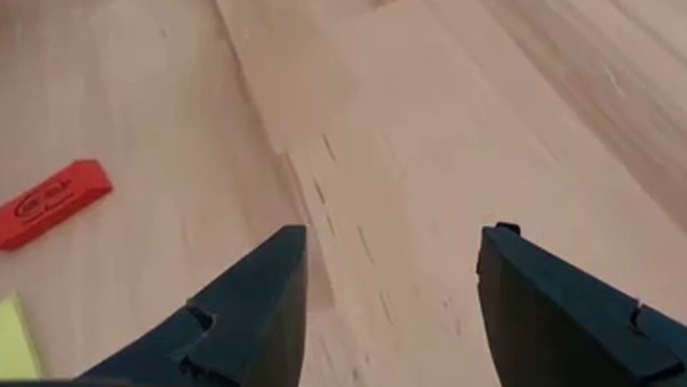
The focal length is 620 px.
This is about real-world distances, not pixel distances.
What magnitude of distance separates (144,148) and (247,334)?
0.218m

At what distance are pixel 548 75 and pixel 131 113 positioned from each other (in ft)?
0.606

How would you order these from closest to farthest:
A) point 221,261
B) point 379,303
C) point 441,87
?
point 379,303 → point 221,261 → point 441,87

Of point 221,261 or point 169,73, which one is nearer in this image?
point 221,261

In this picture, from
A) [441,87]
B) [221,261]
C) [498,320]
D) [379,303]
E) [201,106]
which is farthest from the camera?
[201,106]

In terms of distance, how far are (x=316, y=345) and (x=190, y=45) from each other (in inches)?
6.95

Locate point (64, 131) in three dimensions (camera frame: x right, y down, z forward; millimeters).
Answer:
(-130, -29, 286)

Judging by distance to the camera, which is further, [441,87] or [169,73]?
[169,73]

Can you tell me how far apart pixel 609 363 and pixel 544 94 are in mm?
193

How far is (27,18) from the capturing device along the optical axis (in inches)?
13.87

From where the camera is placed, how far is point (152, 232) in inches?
9.47

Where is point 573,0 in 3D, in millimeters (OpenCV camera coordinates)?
(104, -87, 274)

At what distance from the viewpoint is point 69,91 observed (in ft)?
0.997

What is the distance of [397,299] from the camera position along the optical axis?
0.205m

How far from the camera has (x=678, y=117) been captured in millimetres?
226

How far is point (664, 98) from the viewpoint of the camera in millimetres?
232

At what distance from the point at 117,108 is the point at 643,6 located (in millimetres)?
241

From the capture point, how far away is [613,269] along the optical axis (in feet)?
0.646

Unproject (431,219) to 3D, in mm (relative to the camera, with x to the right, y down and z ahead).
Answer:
(31, 9, 221)

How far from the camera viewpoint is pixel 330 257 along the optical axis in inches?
8.63

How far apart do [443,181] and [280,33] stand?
0.400 feet

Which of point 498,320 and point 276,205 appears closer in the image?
point 498,320

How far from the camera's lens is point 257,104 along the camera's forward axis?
0.272 meters
